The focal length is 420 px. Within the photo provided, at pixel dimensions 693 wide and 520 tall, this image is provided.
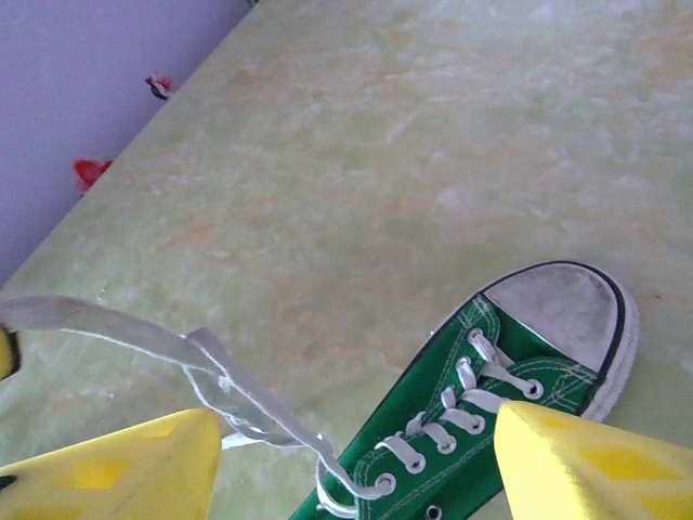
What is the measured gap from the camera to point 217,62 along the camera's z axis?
2.002 feet

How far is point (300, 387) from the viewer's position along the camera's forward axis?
0.974 feet

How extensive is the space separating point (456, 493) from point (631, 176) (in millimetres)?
231

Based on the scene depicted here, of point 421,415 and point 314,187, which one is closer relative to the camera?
point 421,415

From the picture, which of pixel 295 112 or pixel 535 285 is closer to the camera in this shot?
pixel 535 285

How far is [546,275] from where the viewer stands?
0.756ft

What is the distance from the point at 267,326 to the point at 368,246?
0.334 feet

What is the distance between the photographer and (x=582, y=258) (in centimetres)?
26.5

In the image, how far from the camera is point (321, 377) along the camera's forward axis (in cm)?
29.5

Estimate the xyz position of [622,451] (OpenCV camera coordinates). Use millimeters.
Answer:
(46, 32, 71)

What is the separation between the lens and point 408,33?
459mm

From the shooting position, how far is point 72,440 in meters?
0.36

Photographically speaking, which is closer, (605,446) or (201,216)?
(605,446)

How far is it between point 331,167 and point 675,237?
26.9cm

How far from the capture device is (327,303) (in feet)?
1.06

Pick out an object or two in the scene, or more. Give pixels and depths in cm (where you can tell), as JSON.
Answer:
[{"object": "shoe", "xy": [478, 429], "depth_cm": 19.9}, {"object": "taut lace", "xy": [234, 385]}]

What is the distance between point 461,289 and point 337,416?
11.8 centimetres

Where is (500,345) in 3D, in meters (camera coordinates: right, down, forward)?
(0.080, 0.044, 0.222)
